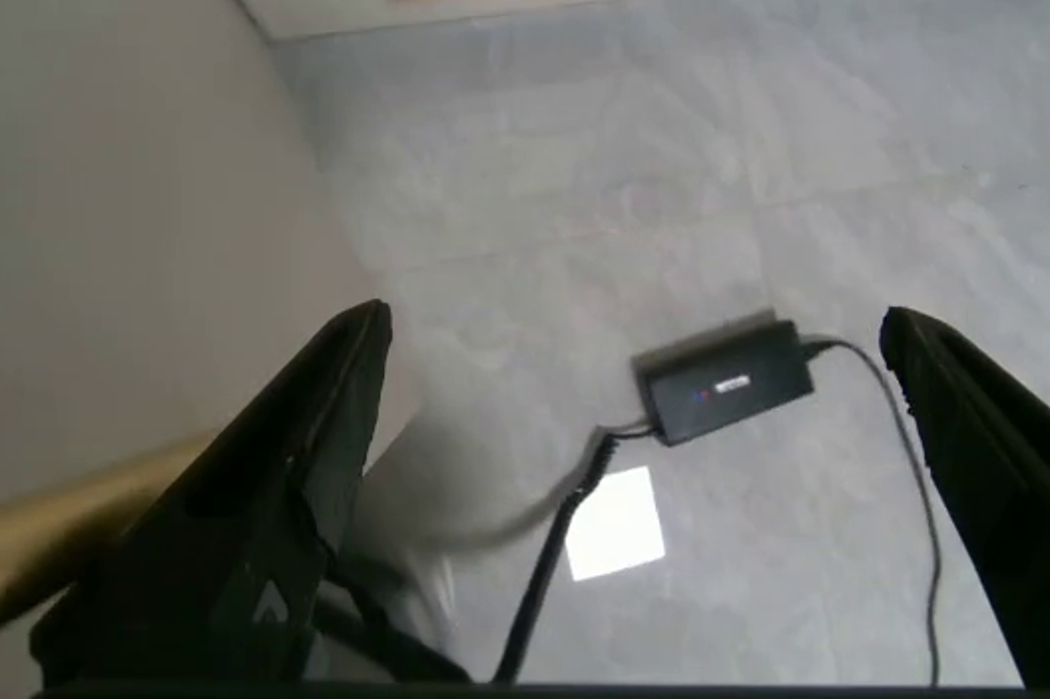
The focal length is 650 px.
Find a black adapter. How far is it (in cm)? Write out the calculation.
Position in the image: (726, 379)
Endpoints: (647, 405), (802, 353)
Span in pixels = √((802 − 647)² + (405 − 353)²) = 163 px
Real span ≈ 20.3 cm
Distance = focal length × real span ÷ span in pixels = 650 × 20.3 ÷ 163 = 81.0 cm
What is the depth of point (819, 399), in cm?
84.8
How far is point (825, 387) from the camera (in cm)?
84.9
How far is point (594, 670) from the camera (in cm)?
81.3
